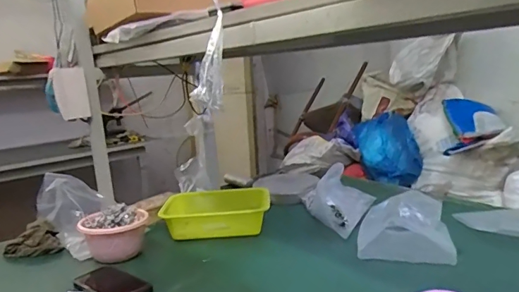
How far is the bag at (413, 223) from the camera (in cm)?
99.0
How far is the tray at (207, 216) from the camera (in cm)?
109.8
